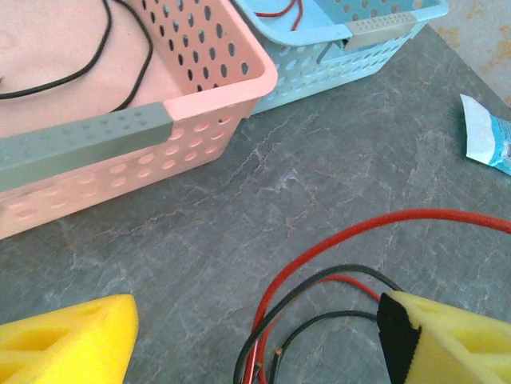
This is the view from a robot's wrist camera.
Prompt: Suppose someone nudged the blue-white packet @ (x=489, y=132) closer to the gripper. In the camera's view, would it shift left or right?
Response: Left.

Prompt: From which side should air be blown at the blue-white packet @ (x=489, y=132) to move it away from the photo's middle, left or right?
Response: Left.

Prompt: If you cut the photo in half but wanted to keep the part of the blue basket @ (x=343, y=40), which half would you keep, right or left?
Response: Right.

